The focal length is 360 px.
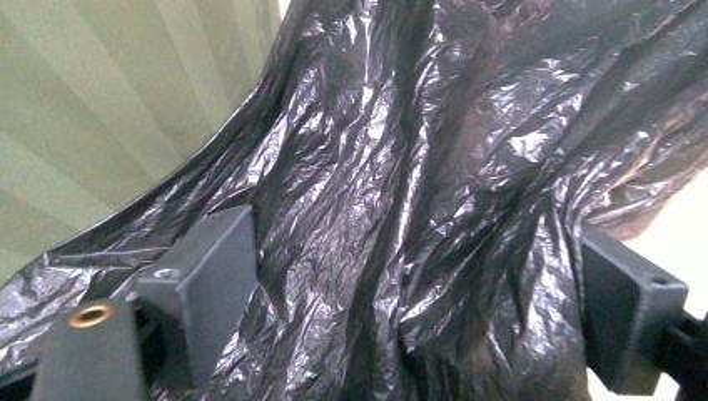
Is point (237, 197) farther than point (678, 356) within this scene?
Yes

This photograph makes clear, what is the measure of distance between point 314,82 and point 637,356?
0.11 metres

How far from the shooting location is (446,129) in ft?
0.35

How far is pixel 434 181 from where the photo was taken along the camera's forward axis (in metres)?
0.10

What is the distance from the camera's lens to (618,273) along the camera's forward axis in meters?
0.07

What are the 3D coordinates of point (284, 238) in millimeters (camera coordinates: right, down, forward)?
(-18, 10, 96)

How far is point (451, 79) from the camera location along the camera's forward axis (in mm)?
120

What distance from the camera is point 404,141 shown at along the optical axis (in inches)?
4.35

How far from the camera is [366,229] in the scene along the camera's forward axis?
0.10 meters

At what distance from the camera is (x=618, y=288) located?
0.232 ft

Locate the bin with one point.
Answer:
[107,107]

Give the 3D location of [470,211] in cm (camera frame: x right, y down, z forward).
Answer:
(3.0, 0.3, 9.3)

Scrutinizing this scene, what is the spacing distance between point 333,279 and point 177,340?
0.124 ft

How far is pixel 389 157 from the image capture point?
108 millimetres

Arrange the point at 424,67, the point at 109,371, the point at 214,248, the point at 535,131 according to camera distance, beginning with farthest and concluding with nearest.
the point at 424,67, the point at 535,131, the point at 214,248, the point at 109,371

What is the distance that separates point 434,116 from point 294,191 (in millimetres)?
49

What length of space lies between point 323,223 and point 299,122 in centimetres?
3.6

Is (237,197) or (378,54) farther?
(378,54)
